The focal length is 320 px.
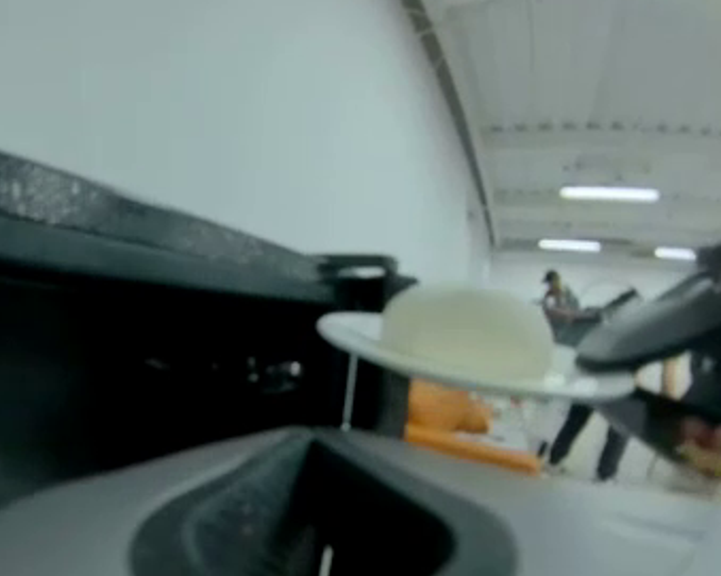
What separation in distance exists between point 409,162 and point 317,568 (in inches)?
63.45

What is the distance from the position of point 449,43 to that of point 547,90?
1150 millimetres

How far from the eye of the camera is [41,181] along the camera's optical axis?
6.9 centimetres

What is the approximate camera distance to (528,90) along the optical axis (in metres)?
2.363

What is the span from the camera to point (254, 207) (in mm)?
635

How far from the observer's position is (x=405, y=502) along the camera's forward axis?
6.5 centimetres

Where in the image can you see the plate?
(362, 339)

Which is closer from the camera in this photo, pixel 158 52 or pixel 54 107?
pixel 54 107

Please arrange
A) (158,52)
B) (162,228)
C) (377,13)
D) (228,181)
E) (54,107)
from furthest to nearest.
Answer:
(377,13), (228,181), (158,52), (54,107), (162,228)

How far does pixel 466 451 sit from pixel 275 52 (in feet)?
4.574

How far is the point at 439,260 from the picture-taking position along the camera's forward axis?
2.197 metres

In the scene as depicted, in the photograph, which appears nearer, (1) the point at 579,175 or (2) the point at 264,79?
(2) the point at 264,79

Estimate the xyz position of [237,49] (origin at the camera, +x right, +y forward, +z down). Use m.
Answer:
(-0.245, 0.538, -0.504)

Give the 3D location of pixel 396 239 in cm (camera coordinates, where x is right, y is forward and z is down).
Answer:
(16.4, 142.8, -21.8)

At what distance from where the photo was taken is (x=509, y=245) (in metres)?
5.785

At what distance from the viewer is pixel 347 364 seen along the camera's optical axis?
300 millimetres

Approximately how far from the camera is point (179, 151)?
1.504 feet

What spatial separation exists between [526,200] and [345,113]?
4156 millimetres
